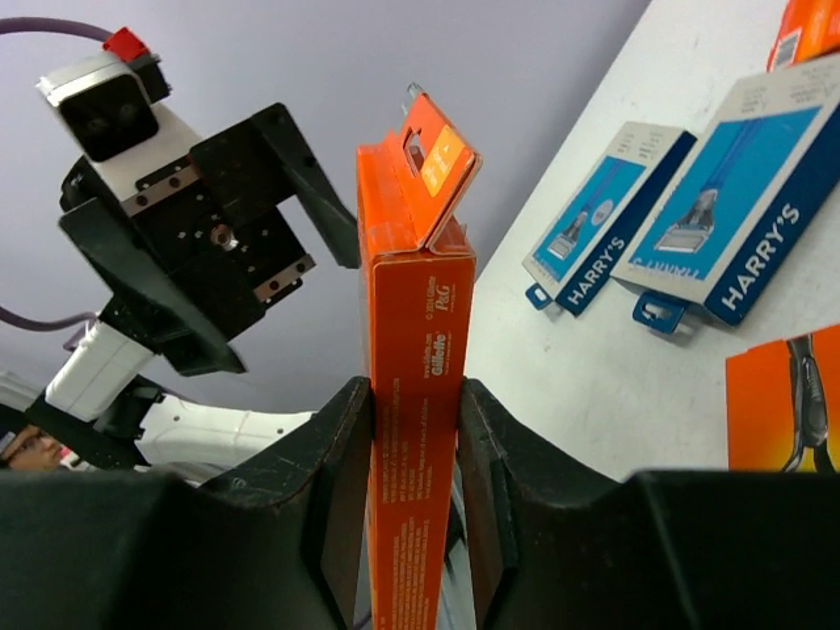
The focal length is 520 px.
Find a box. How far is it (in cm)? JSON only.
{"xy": [570, 263], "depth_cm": 50.6}
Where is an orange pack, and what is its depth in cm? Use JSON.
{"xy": [809, 33], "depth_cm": 37.9}
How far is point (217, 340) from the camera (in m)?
0.23
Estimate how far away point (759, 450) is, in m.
0.26
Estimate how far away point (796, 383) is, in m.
0.26
